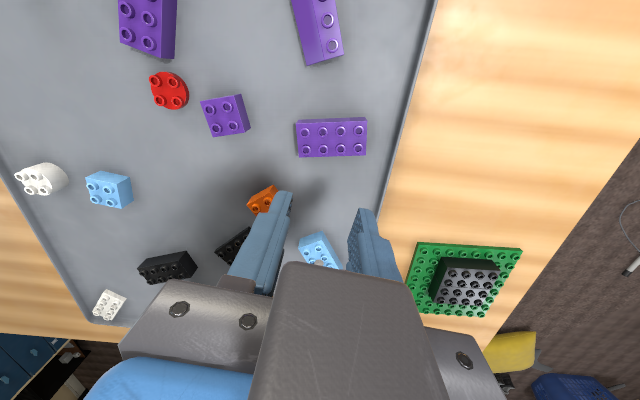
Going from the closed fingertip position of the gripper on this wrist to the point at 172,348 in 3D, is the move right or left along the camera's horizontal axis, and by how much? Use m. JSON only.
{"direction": "left", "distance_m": 0.034}

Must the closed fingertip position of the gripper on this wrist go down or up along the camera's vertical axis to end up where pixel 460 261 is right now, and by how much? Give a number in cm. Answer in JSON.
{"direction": "down", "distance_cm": 6.4}

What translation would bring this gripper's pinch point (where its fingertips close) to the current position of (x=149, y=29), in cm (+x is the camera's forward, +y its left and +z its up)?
(2.3, 13.2, 14.2)

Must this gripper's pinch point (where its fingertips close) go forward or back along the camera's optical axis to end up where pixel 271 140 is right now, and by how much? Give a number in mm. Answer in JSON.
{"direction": "forward", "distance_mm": 80}

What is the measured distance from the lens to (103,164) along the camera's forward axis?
0.26m

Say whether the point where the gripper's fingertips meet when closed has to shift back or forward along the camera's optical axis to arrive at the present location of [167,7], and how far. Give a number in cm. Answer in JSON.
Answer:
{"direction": "forward", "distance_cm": 2.1}

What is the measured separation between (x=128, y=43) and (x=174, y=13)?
0.04 meters

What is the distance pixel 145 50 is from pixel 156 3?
0.114 feet

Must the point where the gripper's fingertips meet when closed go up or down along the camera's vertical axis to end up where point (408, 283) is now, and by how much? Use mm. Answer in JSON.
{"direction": "down", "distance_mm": 103}

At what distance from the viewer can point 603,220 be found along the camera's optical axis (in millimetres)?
1244

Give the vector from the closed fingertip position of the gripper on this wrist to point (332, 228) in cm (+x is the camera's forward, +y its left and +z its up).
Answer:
(13.0, -1.4, -2.3)

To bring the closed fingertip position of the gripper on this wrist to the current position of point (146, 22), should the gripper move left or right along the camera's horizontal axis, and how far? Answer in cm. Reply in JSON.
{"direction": "left", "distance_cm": 13.1}

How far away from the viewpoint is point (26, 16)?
0.20 m

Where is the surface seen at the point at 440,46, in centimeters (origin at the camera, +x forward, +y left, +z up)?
(19.7, -10.1, 12.8)

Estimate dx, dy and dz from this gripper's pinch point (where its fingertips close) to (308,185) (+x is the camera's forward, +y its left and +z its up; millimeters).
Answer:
(103, 14, 28)

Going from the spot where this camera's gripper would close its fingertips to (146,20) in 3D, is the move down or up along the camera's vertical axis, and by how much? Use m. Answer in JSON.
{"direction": "up", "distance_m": 0.146}

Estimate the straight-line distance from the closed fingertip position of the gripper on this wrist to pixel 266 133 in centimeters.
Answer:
12.2

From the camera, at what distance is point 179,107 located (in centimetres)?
21.7

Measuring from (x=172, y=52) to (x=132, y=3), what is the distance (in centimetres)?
3.6

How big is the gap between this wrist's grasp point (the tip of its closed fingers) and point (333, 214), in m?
0.12
